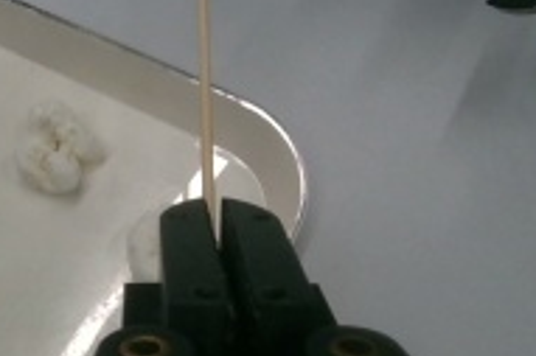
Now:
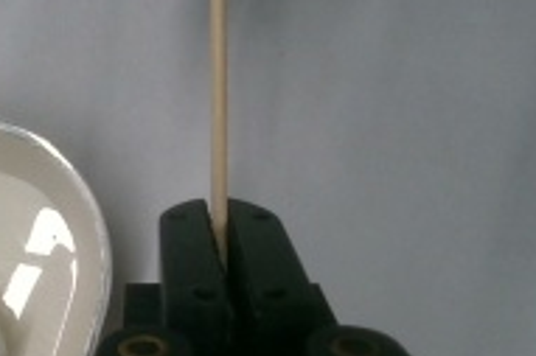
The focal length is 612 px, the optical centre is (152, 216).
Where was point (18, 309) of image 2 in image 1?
hidden
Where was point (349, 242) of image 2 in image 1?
[470, 245]
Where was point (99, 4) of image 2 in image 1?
[300, 63]
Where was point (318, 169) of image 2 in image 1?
[448, 192]
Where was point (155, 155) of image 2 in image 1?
[328, 160]
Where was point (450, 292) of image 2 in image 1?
out of view
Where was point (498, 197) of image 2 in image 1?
out of view
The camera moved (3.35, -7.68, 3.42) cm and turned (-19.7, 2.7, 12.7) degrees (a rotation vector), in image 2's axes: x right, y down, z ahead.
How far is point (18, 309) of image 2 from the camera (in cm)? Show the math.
In image 1: hidden, so can't triangulate
Depth: about 13.4 cm
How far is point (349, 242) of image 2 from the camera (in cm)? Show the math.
In image 1: (470, 245)
Lens distortion: small
Without the rotation = (470, 245) rotated by (19.7, -2.7, -12.7) degrees = (428, -40)
Parallax in y = -40 - 242 = -282 px
Pixels from centre = -40 - 216 = -256 px
Depth = (focal length * move down - pixels from centre * move ahead) / parallax = (612 * (-7.68) - (-256) * 3.42) / (-282) = (-4700.16 - (-875.52)) / (-282) = -3824.64 / (-282) = 13.6 cm
